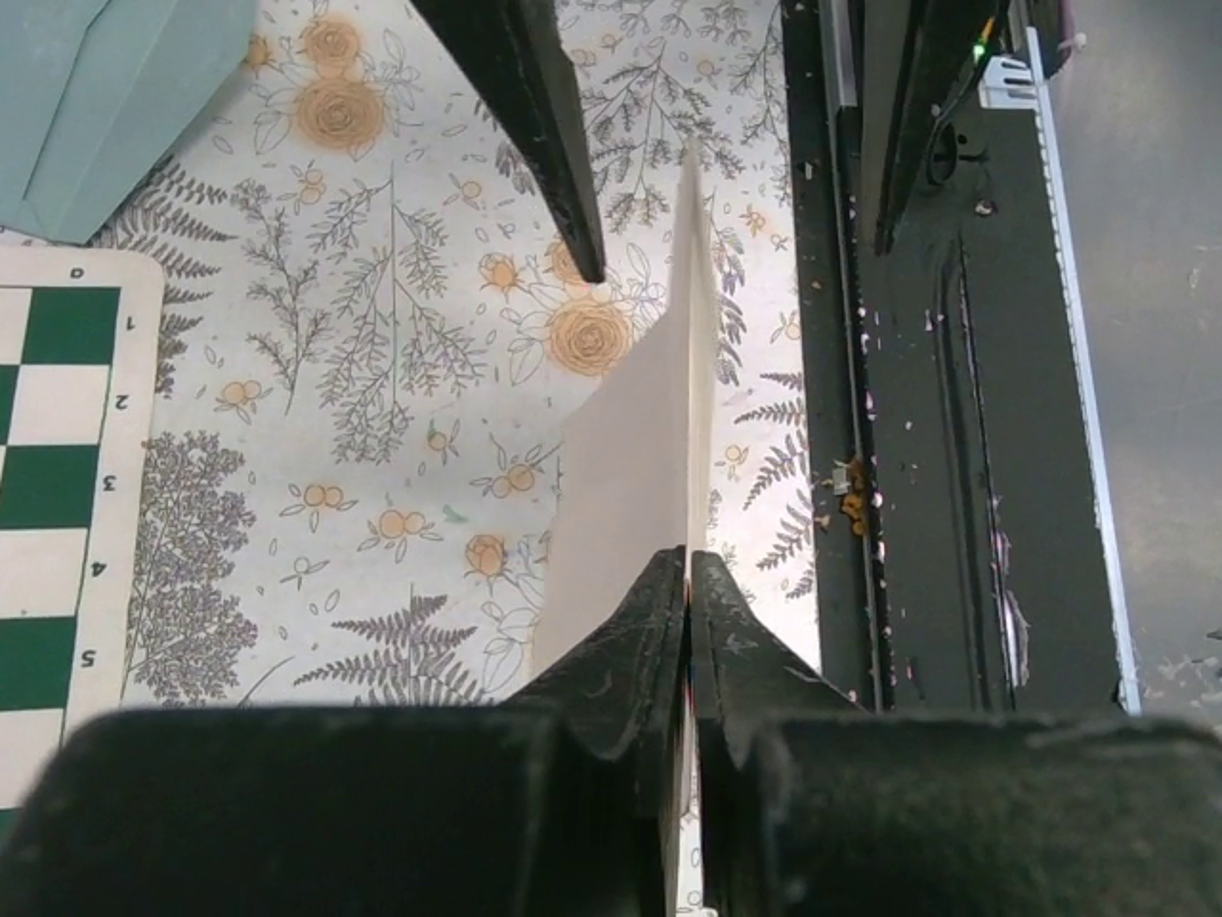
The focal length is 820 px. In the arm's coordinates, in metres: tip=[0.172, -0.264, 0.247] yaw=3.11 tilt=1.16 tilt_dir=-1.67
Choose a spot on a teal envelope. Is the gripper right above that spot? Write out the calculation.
Teal envelope: at (46, 90)
Spot straight below the gripper: (621, 650)
Error right in the image: about -0.283 m
Error up in the image: about 0.257 m
Image right, in the arm's axes = (cos(yaw), sin(yaw)) = (cos(3.11), sin(3.11)) = (-1.000, 0.032)
Image up, in the arm's axes = (-sin(yaw), cos(yaw)) = (-0.032, -1.000)
Move = error right * image right + error up * image up = -0.283 * (-1.000, 0.032) + 0.257 * (-0.032, -1.000) = (0.275, -0.266) m
Goal = tip + move = (0.172, -0.264) + (0.275, -0.266) = (0.447, -0.530) m
Distance to move = sqrt(0.275^2 + (-0.266)^2) = 0.383 m
Lined up (within 0.02 m)? 0.383 >= 0.02, so no
